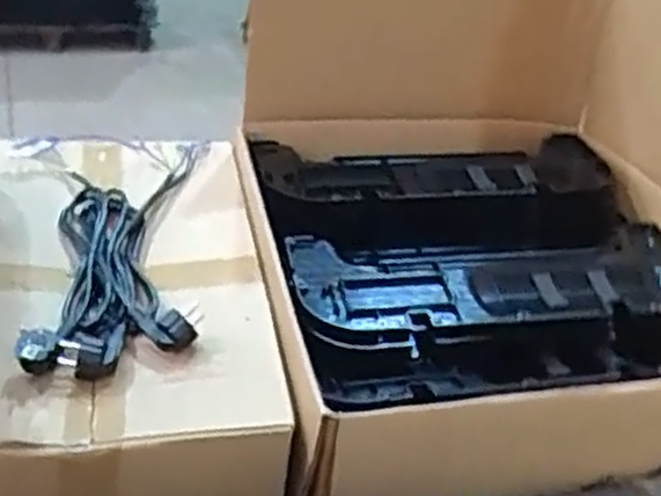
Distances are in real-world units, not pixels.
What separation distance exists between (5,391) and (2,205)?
0.347 metres

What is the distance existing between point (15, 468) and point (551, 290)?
622 mm

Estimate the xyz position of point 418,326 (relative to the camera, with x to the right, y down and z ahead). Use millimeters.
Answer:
(96, 85, 946)

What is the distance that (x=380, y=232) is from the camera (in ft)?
3.533

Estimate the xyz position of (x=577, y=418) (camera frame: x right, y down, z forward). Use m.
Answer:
(0.221, 0.153, 0.779)

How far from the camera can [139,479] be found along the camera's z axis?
724 millimetres

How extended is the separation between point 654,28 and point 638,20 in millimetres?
23

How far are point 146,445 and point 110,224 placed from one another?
1.194 feet

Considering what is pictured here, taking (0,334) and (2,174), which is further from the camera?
(2,174)

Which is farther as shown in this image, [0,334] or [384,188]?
[384,188]

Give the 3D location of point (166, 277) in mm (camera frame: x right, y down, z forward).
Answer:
(-173, 31, 911)

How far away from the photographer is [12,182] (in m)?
1.053

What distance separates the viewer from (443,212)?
108.9 centimetres

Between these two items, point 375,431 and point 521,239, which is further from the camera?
point 521,239

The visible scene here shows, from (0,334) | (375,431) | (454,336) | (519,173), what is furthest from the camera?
(519,173)

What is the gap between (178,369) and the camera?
2.656 feet

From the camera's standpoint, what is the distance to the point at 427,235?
1.078 m

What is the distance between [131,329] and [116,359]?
0.045 metres

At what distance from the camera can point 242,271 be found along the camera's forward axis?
0.917 meters

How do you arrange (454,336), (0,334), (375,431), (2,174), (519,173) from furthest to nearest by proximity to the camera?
(519,173)
(2,174)
(454,336)
(0,334)
(375,431)

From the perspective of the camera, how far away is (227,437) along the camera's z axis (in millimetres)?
722

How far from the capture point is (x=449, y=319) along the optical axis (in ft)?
3.129

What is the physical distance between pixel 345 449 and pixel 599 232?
1.719 ft
